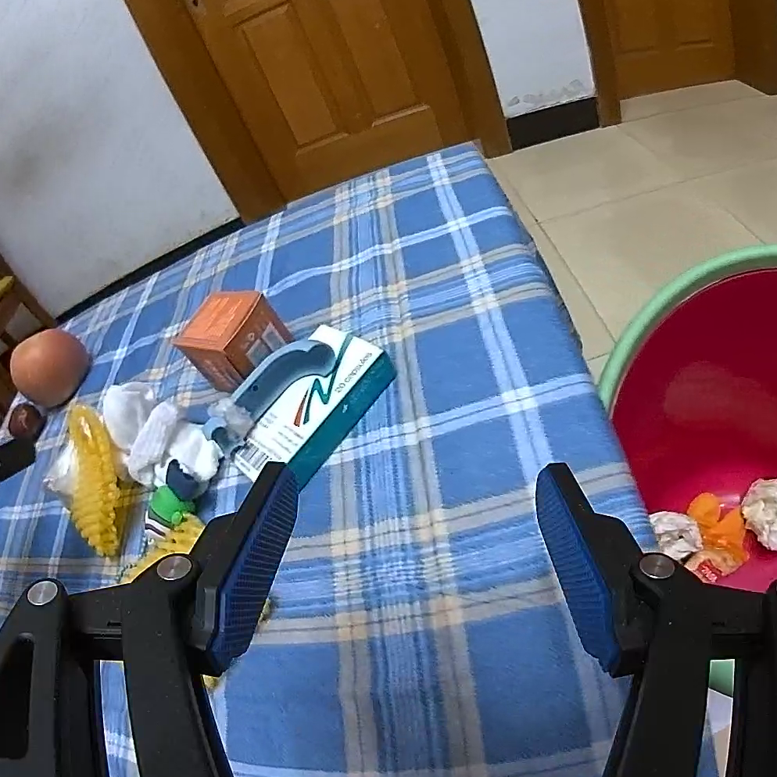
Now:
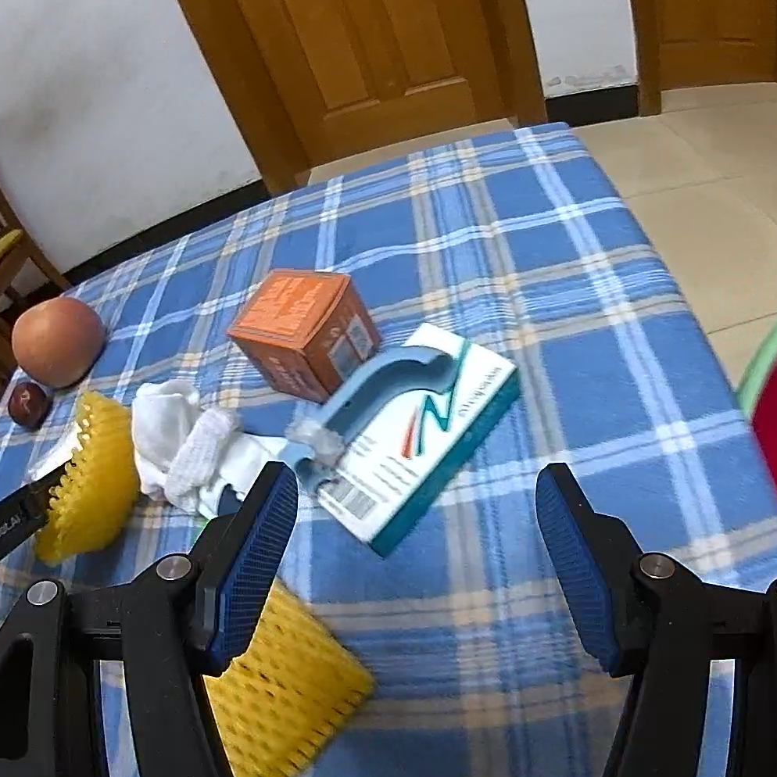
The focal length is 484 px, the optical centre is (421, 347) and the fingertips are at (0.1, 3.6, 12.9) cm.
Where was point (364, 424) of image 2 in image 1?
[270, 404]
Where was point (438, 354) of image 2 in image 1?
[317, 344]
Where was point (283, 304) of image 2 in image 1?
[213, 319]
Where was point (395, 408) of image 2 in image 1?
[292, 390]
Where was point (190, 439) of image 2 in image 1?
[146, 426]
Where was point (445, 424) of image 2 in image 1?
[326, 398]
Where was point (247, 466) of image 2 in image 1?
[190, 446]
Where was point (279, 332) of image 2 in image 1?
[208, 339]
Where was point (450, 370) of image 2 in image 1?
[332, 357]
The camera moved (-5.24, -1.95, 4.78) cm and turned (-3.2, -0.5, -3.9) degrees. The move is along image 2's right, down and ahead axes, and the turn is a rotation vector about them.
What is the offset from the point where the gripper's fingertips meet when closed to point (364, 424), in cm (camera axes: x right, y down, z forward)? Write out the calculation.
In image 1: (270, 404)
Lens distortion: too large to triangulate
Estimated depth: about 18.4 cm
Right of the camera = (x - centre x) * depth / focal length = (364 - 421) * 18.4 / 484 = -2.2 cm
Down from the camera = (y - centre y) * depth / focal length = (424 - 347) * 18.4 / 484 = 2.9 cm
Offset = (right, down, depth) - fingertips = (-2.2, 2.9, 18.4) - (0.1, 3.6, 12.9) = (-2.3, -0.7, 5.5) cm
Is that point where the fingertips would close? no
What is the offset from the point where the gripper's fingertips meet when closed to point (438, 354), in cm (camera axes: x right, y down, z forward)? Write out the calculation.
In image 1: (317, 344)
Lens distortion: small
Without the rotation = (317, 344) rotated by (3.2, 0.5, 3.9) degrees = (323, 310)
Parallax in x = 323 - 438 = -115 px
Pixels from centre = 323 - 421 = -98 px
Depth = (focal length * move right - pixels from centre * move ahead) / parallax = (484 * (-5.24) - (-98) * 4.78) / (-115) = (-2536.16 - (-468.44)) / (-115) = -2067.72 / (-115) = 18.0 cm
Right of the camera = (x - centre x) * depth / focal length = (438 - 421) * 18.0 / 484 = 0.6 cm
Down from the camera = (y - centre y) * depth / focal length = (354 - 347) * 18.0 / 484 = 0.3 cm
Offset = (right, down, depth) - fingertips = (0.6, 0.3, 18.0) - (0.1, 3.6, 12.9) = (0.5, -3.3, 5.1) cm
Is that point where the fingertips would close? no
